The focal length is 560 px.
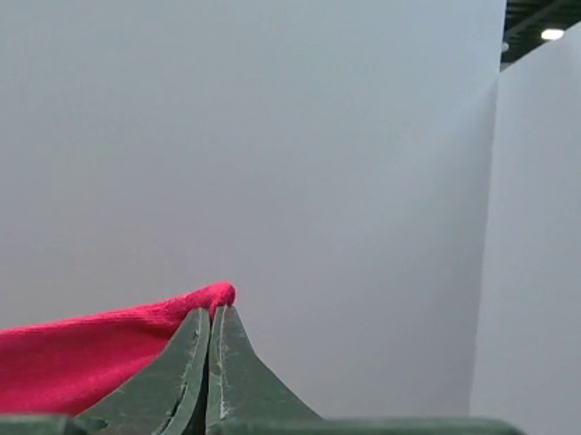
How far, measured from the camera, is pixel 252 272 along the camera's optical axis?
0.731 m

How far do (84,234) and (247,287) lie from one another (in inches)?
8.82

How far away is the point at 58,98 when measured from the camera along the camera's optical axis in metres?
0.691

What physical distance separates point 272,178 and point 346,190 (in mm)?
100

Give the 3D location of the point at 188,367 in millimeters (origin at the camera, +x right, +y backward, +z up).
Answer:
(-18, -97, -27)

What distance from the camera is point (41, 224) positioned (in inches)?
27.24

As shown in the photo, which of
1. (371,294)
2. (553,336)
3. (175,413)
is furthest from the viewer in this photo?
(371,294)

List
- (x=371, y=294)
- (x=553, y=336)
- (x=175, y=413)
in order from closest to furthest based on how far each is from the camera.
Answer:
1. (x=175, y=413)
2. (x=553, y=336)
3. (x=371, y=294)

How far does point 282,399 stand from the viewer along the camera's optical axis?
0.084m

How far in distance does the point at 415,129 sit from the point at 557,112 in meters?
0.171

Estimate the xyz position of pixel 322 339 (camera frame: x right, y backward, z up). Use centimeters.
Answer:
(4.2, -74.7, -16.5)

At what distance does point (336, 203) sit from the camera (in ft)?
2.451

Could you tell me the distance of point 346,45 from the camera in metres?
0.738

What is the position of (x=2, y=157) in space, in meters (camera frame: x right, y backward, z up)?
(-0.372, -0.684, 0.078)

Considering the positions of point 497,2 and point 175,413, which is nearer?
point 175,413

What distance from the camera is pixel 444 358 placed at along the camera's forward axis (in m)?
0.781

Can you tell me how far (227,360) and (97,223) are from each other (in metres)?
0.647

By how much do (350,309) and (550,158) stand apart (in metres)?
0.315

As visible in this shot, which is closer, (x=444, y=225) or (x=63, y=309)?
(x=63, y=309)

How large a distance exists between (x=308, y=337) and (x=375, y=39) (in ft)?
1.315

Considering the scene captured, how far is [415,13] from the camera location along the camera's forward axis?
75.0cm

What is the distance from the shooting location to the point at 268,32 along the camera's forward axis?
0.723m

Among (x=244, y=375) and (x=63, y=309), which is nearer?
(x=244, y=375)
